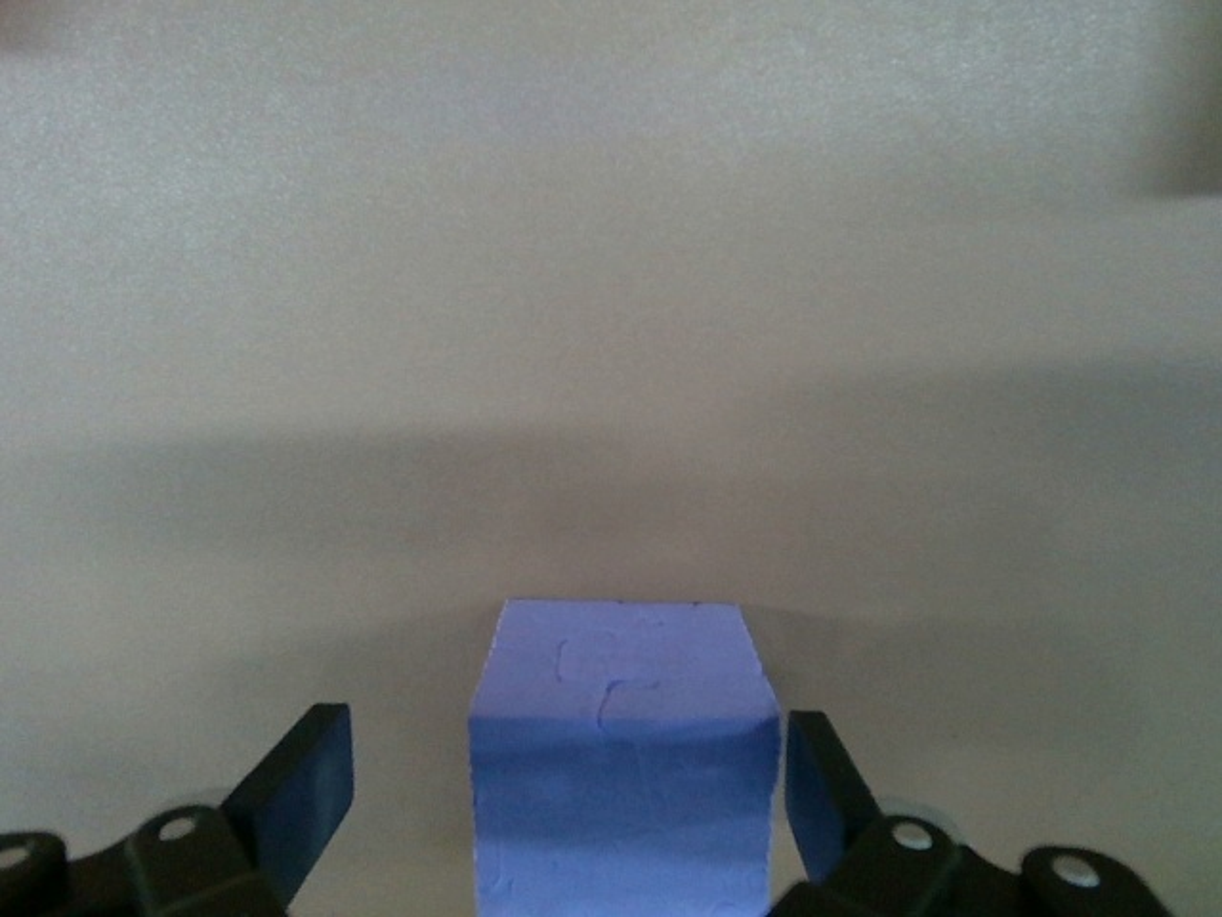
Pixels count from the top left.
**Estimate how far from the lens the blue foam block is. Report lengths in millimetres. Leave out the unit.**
140

